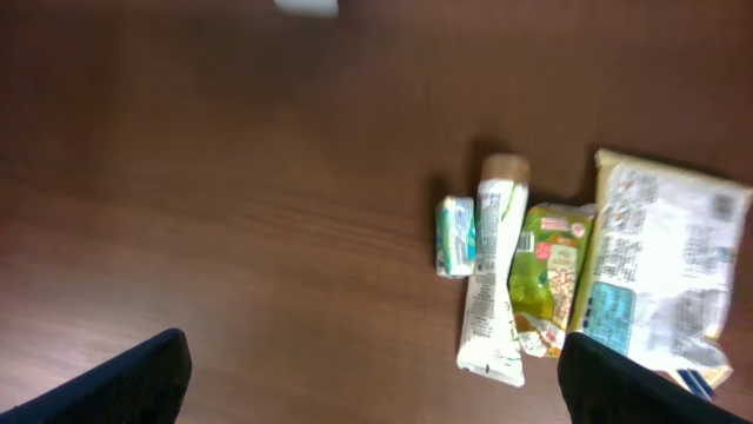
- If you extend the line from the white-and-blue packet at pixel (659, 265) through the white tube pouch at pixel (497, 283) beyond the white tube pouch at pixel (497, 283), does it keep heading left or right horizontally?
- Left.
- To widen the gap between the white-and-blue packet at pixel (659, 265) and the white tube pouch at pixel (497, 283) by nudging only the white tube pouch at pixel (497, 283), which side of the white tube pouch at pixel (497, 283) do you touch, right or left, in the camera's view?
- Right.
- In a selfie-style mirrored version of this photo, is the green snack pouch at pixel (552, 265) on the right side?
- No.
